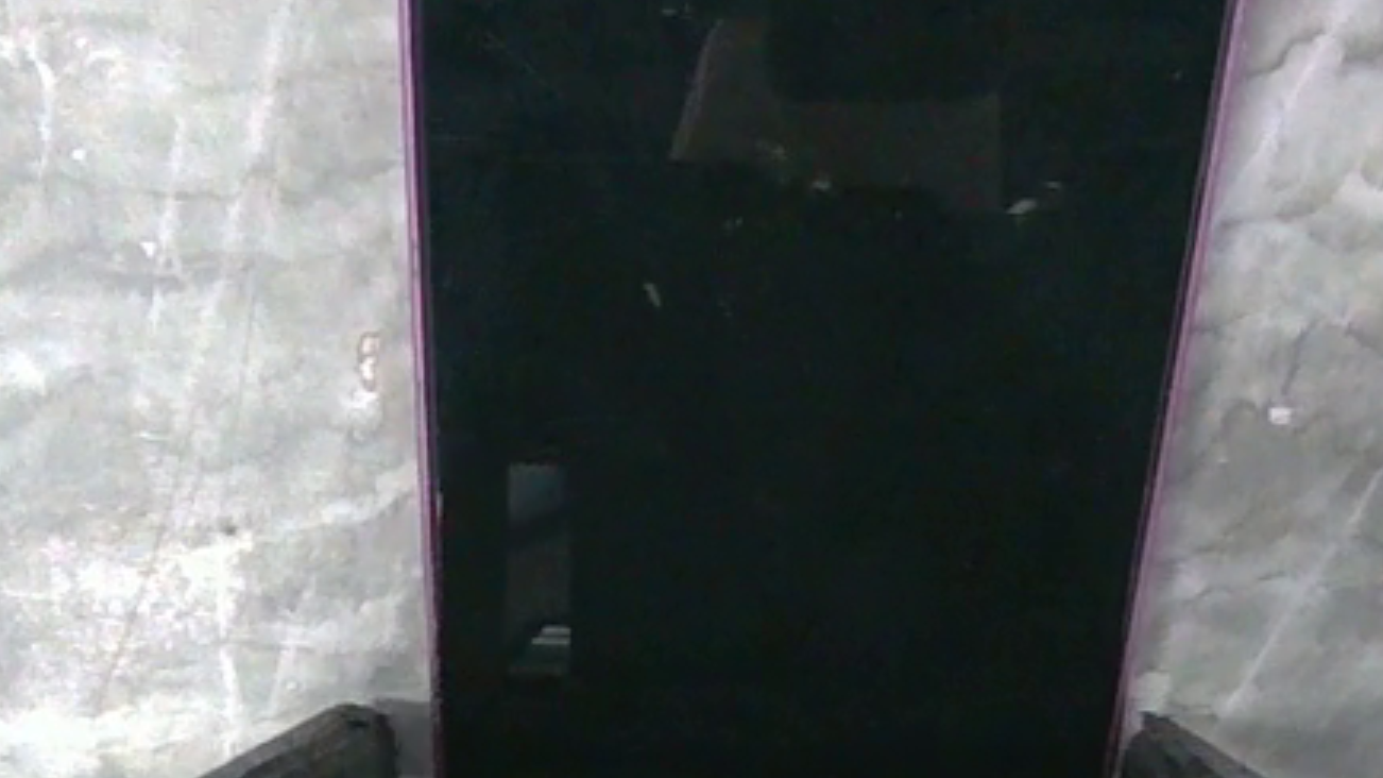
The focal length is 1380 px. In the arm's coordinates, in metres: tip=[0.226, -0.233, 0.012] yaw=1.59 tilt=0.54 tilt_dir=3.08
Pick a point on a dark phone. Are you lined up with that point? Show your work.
Dark phone: at (807, 326)
Where the gripper would land: (753, 734)
Gap right in the image ≈ 0.005 m
Gap up in the image ≈ 0.045 m
Image right, in the arm's axes = (cos(yaw), sin(yaw)) = (cos(1.59), sin(1.59)) = (-0.019, 1.000)
Image up, in the arm's axes = (-sin(yaw), cos(yaw)) = (-1.000, -0.019)
Move = gap right · image right + gap up · image up = 0.005 · (-0.019, 1.000) + 0.045 · (-1.000, -0.019) = (-0.045, 0.004) m
Target = tip + move = (0.226, -0.233) + (-0.045, 0.004) = (0.181, -0.229) m
Length of the move = √((-0.045)² + 0.004²) = 0.045 m
Lined up (within 0.02 m)? 0.045 ≥ 0.02, so no
